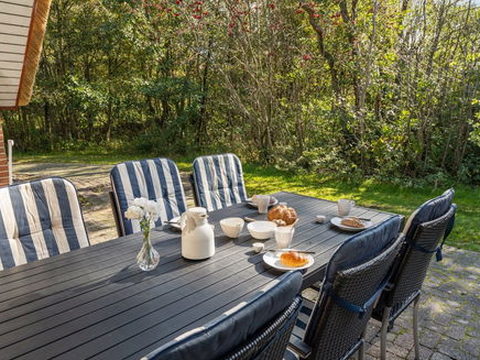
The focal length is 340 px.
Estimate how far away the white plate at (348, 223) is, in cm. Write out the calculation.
Opposite edges: (330, 223), (372, 223)
Actual span ≈ 27.0 cm
Span in pixels = 372 − 330 = 42 px
Depth = focal length × actual span / span in pixels = 340 × 27.0 / 42 = 218.6 cm
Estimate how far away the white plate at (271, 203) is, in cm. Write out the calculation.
Opposite edges: (245, 203), (278, 201)
Actual span ≈ 25.9 cm
Span in pixels = √((278 − 245)² + (203 − 201)²) = 33 px
Depth = focal length × actual span / span in pixels = 340 × 25.9 / 33 = 266.8 cm
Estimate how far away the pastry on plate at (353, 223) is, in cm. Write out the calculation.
Opposite edges: (341, 221), (364, 224)
Actual span ≈ 14.9 cm
Span in pixels = √((364 − 341)² + (224 − 221)²) = 23 px
Depth = focal length × actual span / span in pixels = 340 × 14.9 / 23 = 220.3 cm
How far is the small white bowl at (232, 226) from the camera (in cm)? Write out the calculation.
Opposite edges: (219, 223), (244, 223)
Actual span ≈ 14.5 cm
Span in pixels = 244 − 219 = 25 px
Depth = focal length × actual span / span in pixels = 340 × 14.5 / 25 = 197.2 cm
